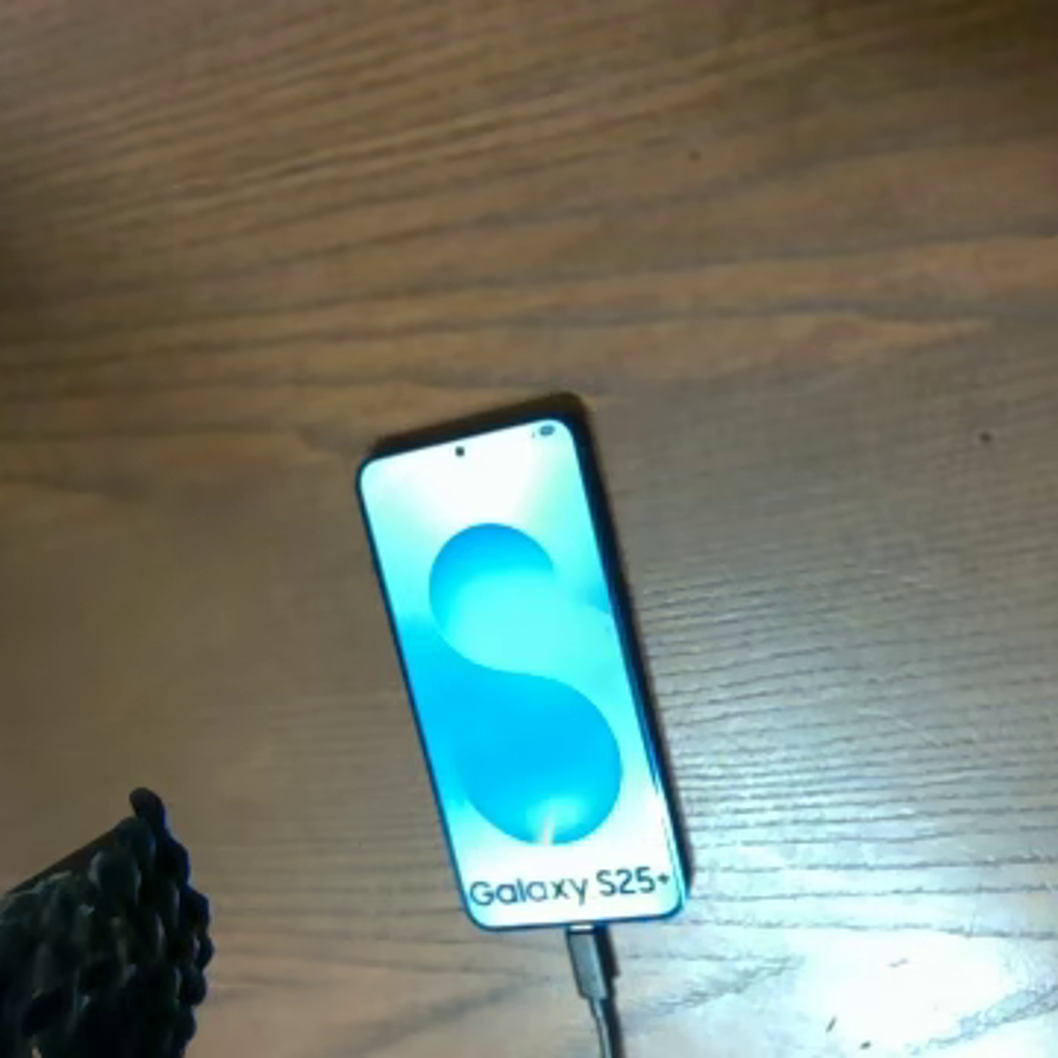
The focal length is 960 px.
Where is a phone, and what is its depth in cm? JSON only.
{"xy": [477, 489], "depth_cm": 28.4}
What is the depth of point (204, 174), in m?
0.300
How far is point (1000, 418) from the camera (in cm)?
25.6
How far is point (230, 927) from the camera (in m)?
0.338
